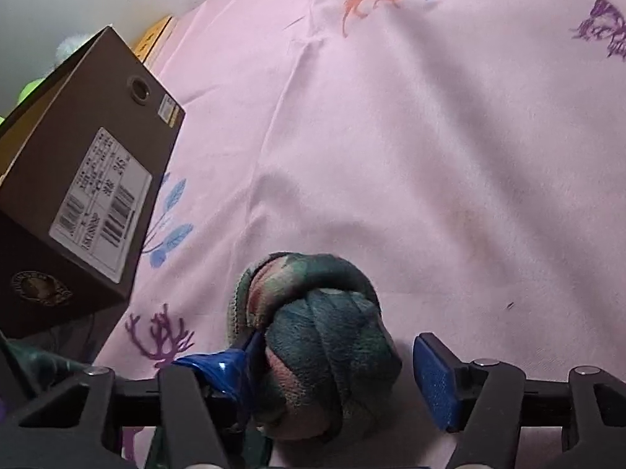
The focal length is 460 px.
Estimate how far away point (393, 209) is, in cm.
20.6
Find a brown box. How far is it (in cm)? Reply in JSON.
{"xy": [34, 238], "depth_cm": 22.7}
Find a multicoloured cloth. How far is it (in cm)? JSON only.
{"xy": [334, 364], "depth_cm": 11.7}
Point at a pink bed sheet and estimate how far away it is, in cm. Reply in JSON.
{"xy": [565, 154], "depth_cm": 17.8}
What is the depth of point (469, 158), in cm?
19.5
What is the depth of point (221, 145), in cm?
32.7
